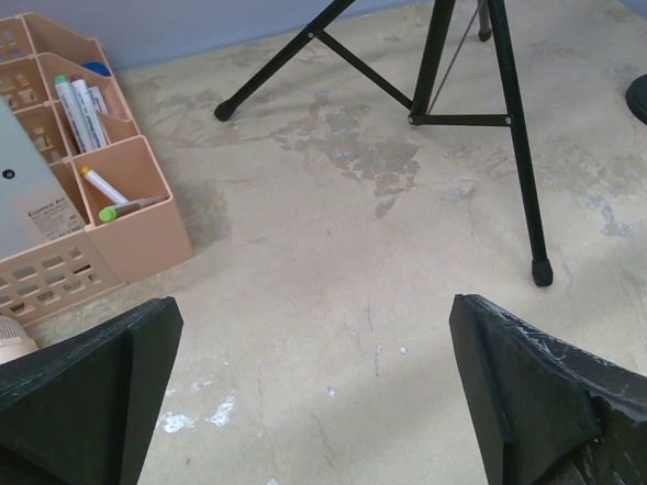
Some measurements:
Input: From where this photo was taken, how far away is the organizer at [44, 281] (centimetres)?
Output: About 37.1 cm
Input: What is the lateral distance, with direction, from the gripper tips to the organizer at [44, 281] (centimetres)?
Output: 22.7 cm left
